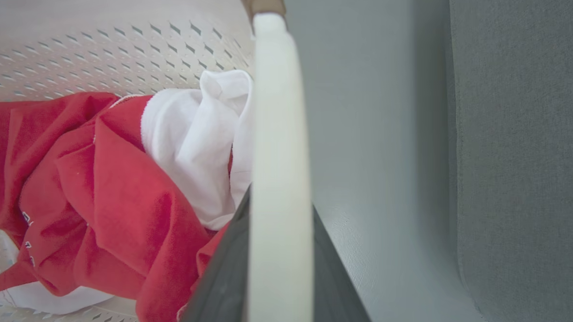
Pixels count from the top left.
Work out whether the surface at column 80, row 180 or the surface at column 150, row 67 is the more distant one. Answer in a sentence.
The surface at column 150, row 67 lies farther out.
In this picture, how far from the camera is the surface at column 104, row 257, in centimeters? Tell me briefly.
15.4 cm or so.
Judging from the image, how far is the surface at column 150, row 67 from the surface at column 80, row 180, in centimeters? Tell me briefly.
approx 9.2 cm
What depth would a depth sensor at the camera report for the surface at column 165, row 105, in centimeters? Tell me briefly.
Looks like 14.6 cm.
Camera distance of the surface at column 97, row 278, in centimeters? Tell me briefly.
15.3 cm.
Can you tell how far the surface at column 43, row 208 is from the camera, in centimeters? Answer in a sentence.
It's roughly 16.2 cm from the lens.
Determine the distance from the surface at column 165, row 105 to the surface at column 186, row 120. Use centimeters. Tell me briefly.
Roughly 1.5 cm in a straight line.
